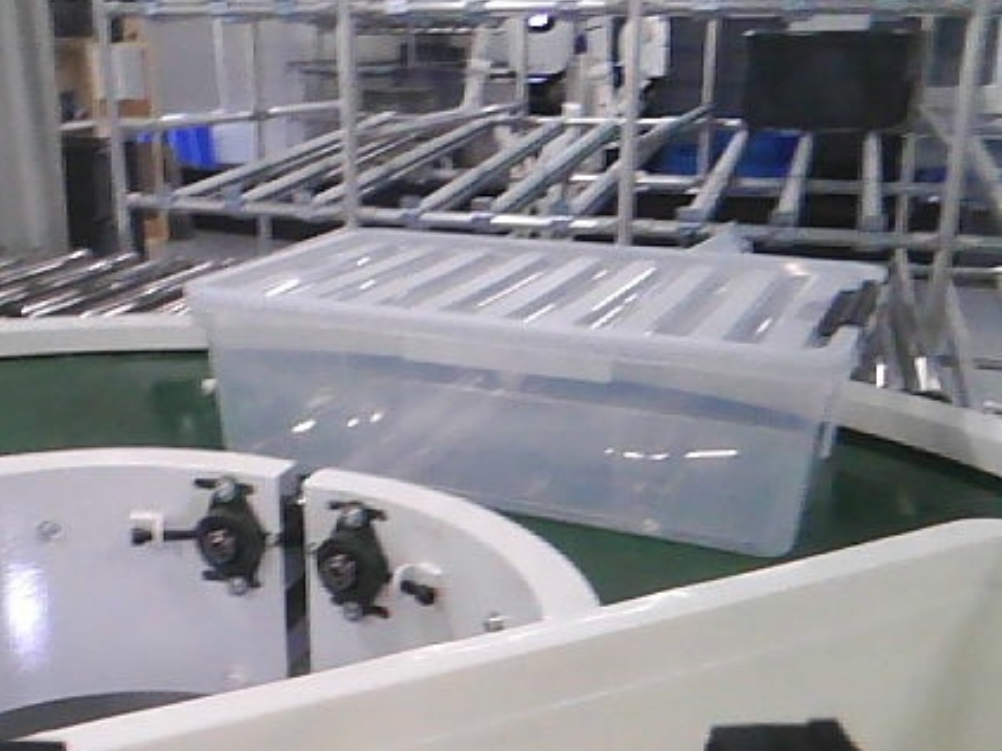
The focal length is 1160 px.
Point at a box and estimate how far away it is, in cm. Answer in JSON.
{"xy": [643, 392], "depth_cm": 90.7}
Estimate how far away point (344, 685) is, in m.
0.316
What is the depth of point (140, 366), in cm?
143.7
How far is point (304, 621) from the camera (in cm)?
102.3
